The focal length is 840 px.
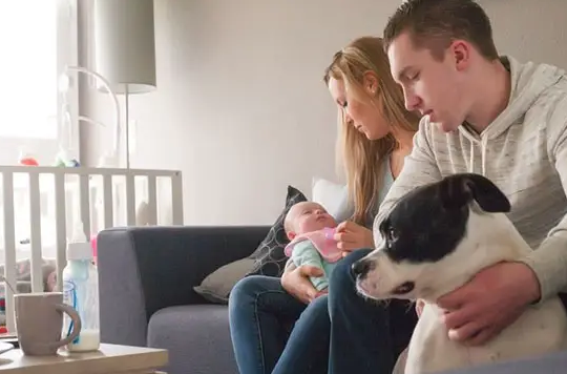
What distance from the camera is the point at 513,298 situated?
41.2 inches

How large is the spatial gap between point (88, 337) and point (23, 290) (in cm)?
212

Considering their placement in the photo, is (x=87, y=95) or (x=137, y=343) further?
(x=87, y=95)

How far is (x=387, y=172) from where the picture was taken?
6.63ft

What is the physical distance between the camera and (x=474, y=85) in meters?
1.36

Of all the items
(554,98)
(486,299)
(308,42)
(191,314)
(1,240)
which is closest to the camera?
(486,299)

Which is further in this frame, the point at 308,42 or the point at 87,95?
the point at 87,95

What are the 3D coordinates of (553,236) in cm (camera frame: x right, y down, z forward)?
(35, 6, 108)

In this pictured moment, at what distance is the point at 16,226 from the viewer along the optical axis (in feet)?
13.3

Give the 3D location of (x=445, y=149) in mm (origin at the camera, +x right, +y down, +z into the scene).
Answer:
(290, -67, 1490)

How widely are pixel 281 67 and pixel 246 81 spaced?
0.76 feet

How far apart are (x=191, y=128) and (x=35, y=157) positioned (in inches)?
32.6

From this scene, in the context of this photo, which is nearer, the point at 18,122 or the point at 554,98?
the point at 554,98

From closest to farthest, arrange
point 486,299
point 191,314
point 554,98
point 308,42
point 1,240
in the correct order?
point 486,299, point 554,98, point 191,314, point 308,42, point 1,240

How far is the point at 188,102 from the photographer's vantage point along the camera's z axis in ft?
12.1

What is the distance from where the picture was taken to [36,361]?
138cm

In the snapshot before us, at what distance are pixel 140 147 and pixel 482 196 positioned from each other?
3.07 m

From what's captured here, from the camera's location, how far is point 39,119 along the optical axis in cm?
423

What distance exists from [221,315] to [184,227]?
1.47ft

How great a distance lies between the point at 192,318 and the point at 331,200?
530 mm

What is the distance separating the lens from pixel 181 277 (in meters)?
2.39

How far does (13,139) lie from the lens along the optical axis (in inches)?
162

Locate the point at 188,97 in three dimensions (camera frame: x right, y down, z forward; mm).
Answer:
(-419, -396, 3698)
